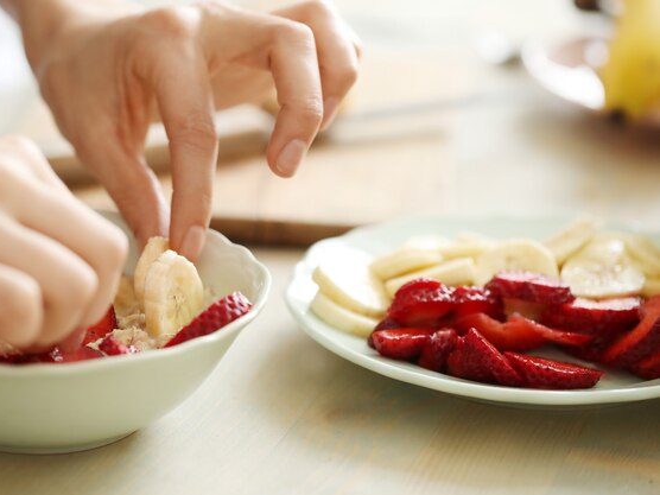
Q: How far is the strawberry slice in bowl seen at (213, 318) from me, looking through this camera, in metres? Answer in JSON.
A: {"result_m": 0.539}
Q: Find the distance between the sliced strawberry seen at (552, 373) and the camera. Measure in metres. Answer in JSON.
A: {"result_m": 0.572}
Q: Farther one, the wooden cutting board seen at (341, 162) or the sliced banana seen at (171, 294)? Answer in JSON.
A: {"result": "wooden cutting board"}
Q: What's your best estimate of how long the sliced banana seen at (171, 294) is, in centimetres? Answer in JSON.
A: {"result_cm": 3.0}
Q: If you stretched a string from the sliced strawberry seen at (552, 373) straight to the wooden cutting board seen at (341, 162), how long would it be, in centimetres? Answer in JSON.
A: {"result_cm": 33.9}
